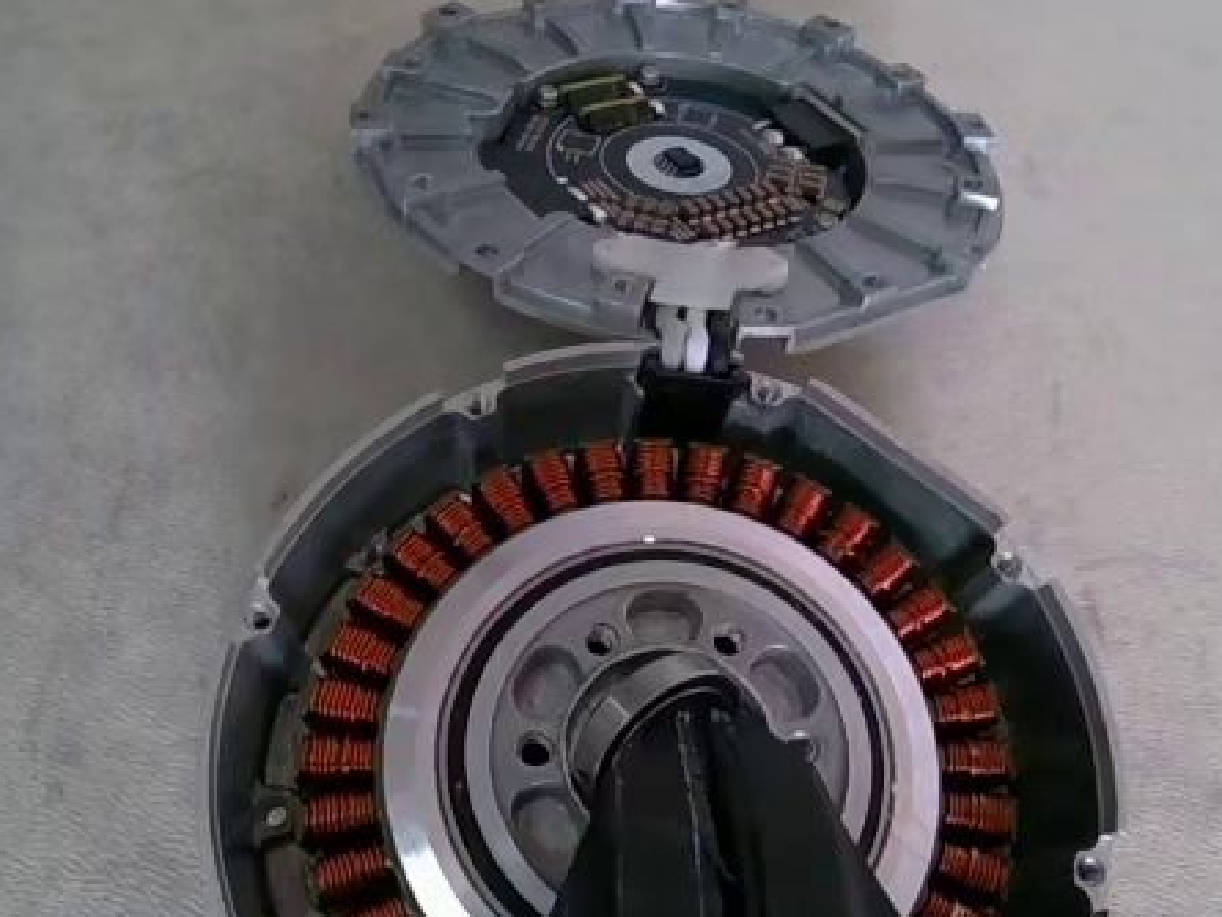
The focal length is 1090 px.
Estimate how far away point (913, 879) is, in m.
0.11
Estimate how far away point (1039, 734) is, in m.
0.12
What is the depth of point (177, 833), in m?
0.13
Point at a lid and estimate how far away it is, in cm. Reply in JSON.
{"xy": [630, 152], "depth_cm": 15.6}
